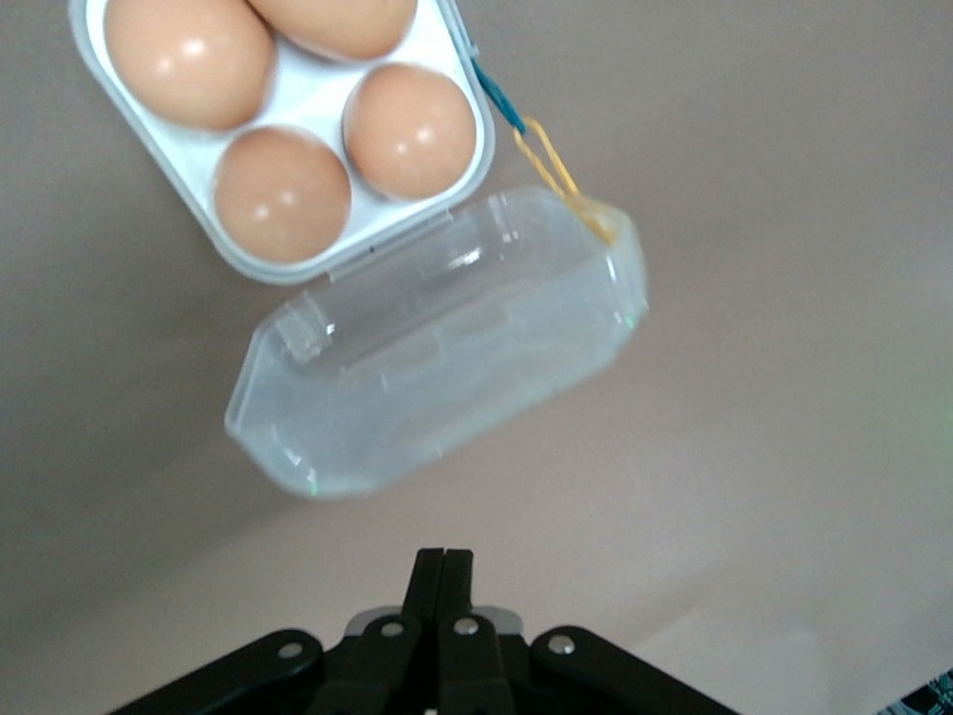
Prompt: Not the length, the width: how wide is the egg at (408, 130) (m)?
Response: Maybe 0.041 metres.

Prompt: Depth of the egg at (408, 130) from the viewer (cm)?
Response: Close to 16.9 centimetres.

